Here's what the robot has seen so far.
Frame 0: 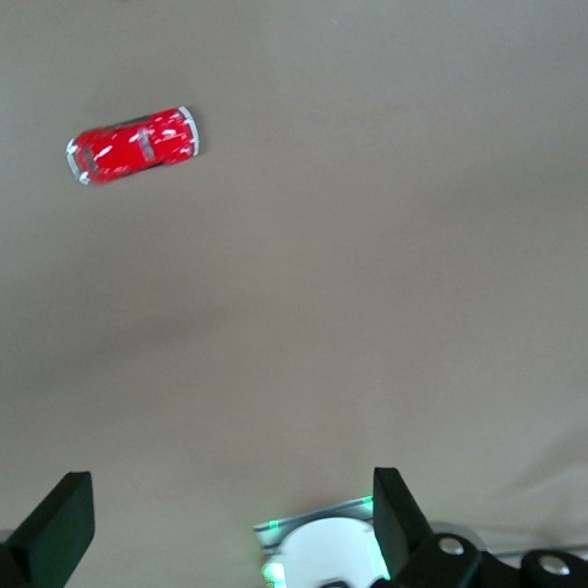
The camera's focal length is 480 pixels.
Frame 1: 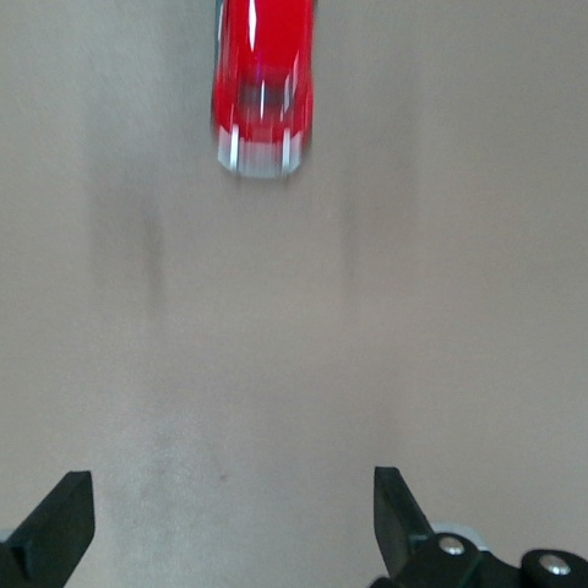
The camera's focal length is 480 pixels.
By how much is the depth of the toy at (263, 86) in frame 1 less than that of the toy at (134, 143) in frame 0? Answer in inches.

8.8 inches

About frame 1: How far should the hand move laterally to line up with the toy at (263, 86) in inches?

Right: 0.4 inches

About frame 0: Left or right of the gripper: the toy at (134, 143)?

Left

